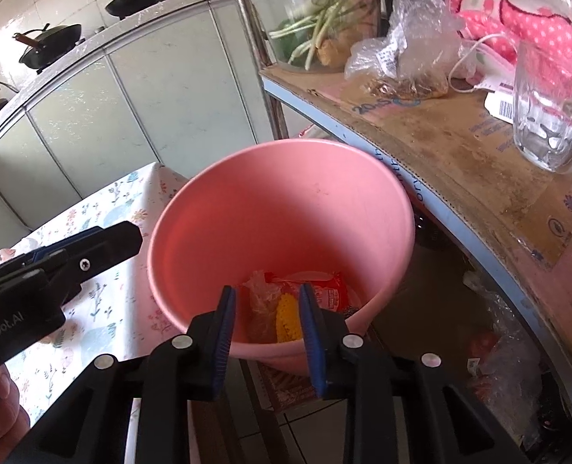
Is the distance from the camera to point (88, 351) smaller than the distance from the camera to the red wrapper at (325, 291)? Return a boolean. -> true
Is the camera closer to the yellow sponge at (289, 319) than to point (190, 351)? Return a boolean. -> false
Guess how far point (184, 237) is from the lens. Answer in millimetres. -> It's about 253 millimetres away.
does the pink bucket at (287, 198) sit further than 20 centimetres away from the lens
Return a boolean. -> true
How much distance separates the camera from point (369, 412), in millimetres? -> 51 millimetres or so.
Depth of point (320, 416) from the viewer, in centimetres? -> Close to 46.3 centimetres.
